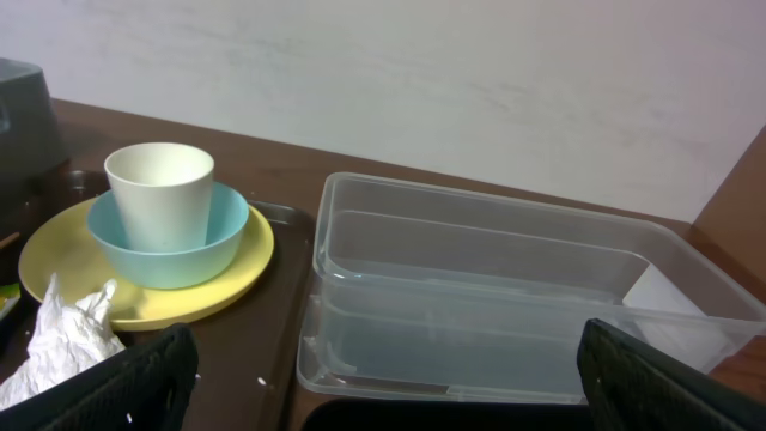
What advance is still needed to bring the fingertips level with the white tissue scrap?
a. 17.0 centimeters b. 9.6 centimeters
b.
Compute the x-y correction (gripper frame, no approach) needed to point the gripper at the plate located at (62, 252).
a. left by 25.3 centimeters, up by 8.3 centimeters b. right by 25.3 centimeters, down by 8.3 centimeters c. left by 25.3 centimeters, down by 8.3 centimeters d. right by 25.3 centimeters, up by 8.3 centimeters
c.
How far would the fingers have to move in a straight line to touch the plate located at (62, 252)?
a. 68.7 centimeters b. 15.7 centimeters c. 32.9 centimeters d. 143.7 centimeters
c.
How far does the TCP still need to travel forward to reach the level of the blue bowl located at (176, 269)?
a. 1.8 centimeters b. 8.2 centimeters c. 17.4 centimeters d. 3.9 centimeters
c.
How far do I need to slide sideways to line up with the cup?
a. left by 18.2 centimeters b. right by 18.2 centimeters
a.
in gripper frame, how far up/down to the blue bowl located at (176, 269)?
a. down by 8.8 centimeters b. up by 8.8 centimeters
a.
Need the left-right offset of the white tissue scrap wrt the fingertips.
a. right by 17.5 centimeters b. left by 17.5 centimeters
b.
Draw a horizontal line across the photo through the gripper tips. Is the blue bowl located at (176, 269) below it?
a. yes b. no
b.
